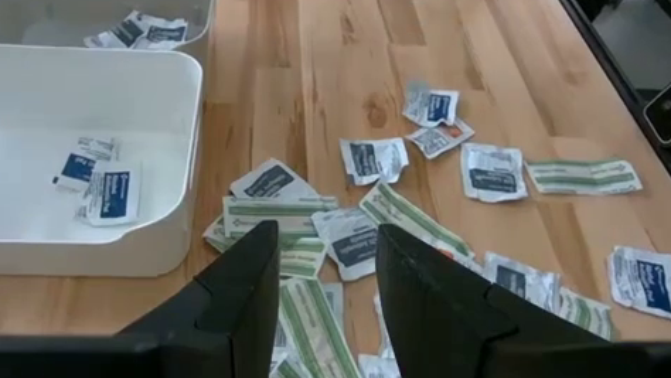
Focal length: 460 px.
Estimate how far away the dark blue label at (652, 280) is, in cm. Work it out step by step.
True size ≈ 3.3 cm
Edge pixels: (649, 263), (658, 309)
Size in the image = √((658 − 649)² + (309 − 263)²) = 47 px
Distance from the camera = focal length × true size / size in the image = 460 × 3.3 / 47 = 32.3 cm
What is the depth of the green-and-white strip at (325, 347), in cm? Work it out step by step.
True size ≈ 2.8 cm
Edge pixels: (302, 357), (344, 340)
Size in the image = √((344 − 302)² + (357 − 340)²) = 45 px
Distance from the camera = focal length × true size / size in the image = 460 × 2.8 / 45 = 28.6 cm
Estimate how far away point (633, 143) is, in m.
0.407
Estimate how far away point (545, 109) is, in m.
0.425
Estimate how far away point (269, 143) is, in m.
0.378
